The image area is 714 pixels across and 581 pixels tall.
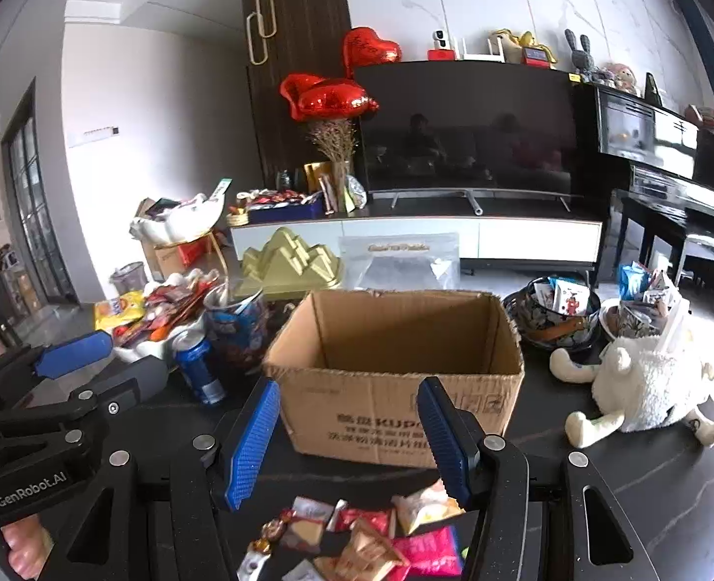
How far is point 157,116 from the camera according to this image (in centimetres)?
189.4

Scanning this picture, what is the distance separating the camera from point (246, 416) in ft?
0.289

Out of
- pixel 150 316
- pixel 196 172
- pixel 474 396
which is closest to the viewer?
pixel 474 396

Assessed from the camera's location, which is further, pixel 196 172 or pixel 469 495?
pixel 196 172

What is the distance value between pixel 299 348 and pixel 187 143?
2909 mm

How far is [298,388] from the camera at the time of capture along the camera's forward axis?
26.4 centimetres

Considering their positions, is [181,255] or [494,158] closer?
[494,158]

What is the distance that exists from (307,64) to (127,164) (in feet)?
5.099

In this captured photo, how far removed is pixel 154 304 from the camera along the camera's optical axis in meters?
0.504

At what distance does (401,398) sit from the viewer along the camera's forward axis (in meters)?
0.243

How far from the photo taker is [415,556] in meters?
0.190

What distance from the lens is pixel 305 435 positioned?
30.4 centimetres

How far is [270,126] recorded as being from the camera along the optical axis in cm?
162.5

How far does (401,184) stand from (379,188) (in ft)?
0.403

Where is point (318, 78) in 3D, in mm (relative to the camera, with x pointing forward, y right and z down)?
(1317, -190, -1115)

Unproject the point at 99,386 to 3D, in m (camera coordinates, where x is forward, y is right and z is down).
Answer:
(0.088, -0.106, 0.038)

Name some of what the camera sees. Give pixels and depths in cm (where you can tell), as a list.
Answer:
- loose snack packets (358,544): 19.8 cm
- cardboard box (394,355): 40.6 cm
- dark counter (641,478)

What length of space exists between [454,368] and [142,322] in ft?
1.764
